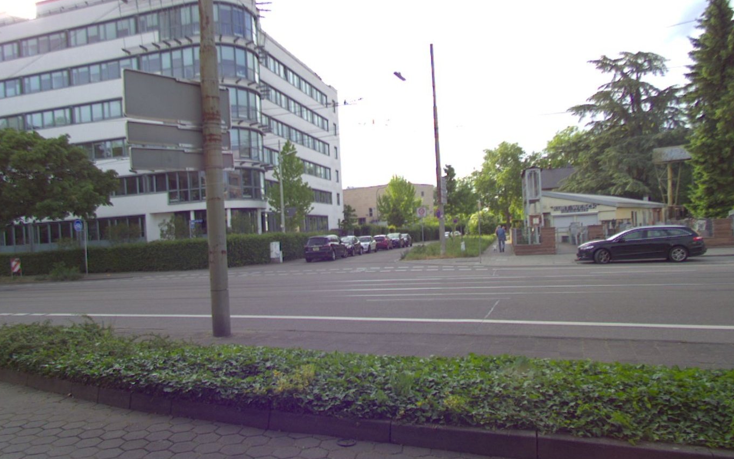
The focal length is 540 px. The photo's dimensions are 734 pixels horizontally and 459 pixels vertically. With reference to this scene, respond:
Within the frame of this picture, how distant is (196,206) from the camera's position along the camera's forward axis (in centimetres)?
4036

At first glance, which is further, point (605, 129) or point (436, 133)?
point (605, 129)

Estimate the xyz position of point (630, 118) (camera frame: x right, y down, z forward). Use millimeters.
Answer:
(34866, -14410, 74700)

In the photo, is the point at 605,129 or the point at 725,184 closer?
the point at 725,184

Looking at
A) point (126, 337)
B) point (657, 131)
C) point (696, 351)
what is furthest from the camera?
point (657, 131)

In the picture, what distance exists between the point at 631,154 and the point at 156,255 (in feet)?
210

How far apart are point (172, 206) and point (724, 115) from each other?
1590 inches

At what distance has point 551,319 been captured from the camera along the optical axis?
403 inches

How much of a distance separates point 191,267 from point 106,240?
1232cm

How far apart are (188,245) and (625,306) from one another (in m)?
25.8

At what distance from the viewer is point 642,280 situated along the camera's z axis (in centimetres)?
1566

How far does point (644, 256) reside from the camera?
23554 millimetres

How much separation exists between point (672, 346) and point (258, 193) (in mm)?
38129

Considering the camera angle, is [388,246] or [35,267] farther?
[388,246]

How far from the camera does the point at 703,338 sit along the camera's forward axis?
831cm

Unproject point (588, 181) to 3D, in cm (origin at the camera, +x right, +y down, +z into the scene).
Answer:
(2945, -618, 7443)

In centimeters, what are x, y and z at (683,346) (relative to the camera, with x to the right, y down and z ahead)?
(409, 148, 727)

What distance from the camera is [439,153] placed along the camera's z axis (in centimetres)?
3104

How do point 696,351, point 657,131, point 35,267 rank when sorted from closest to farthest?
1. point 696,351
2. point 35,267
3. point 657,131

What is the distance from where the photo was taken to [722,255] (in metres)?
24.6

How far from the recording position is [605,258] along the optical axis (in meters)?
24.0

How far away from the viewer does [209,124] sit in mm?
9079

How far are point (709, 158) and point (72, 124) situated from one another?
49.4 metres
